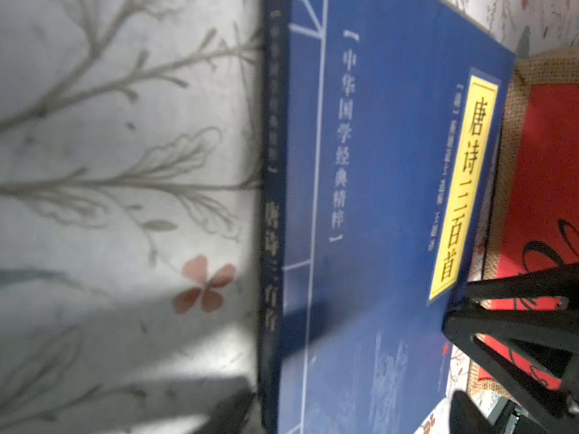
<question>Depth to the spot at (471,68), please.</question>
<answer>11.8 cm</answer>
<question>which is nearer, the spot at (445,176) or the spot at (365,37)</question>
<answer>the spot at (365,37)</answer>
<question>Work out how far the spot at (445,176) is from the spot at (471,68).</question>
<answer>4.0 cm</answer>
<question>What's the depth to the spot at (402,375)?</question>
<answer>14.3 cm</answer>
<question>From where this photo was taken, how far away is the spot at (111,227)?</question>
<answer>6.7 cm</answer>
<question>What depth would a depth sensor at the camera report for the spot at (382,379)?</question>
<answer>13.1 cm</answer>
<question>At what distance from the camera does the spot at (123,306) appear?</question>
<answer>7.2 cm</answer>
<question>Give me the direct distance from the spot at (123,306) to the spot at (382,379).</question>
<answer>10.2 cm</answer>
